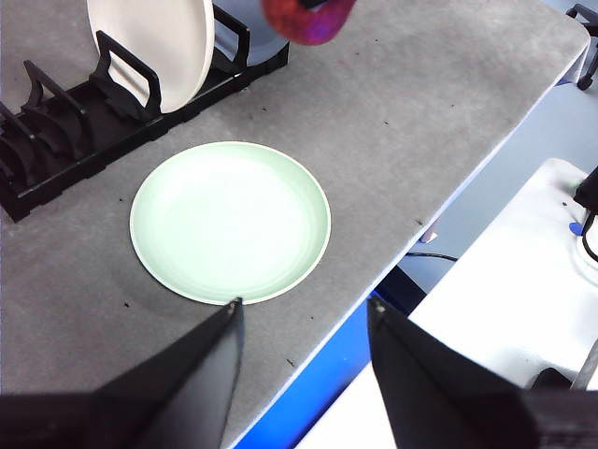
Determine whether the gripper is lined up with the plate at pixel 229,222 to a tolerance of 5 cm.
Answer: No.
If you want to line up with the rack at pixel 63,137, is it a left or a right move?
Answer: Left.
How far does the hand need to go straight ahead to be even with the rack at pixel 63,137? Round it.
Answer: 35 cm.
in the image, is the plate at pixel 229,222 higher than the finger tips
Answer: Yes.
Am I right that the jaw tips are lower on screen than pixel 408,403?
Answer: No.
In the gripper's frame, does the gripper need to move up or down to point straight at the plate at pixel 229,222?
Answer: Down.
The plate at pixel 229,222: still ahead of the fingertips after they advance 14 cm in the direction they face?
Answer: Yes.
